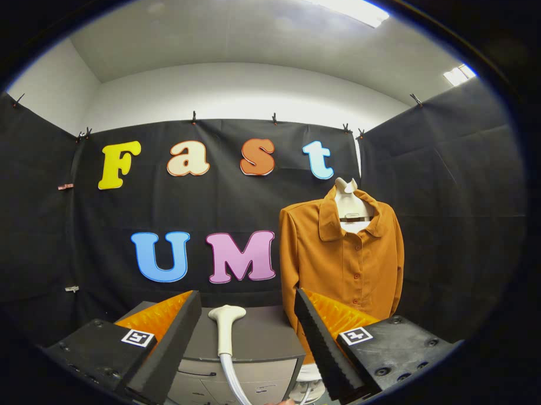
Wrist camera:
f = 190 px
farther from lens, the point at (89, 270) or the point at (265, 326): point at (89, 270)
greater camera distance (the point at (178, 198), the point at (284, 315)): point at (178, 198)
depth separation the point at (182, 184) to the point at (294, 193) (cm): 18
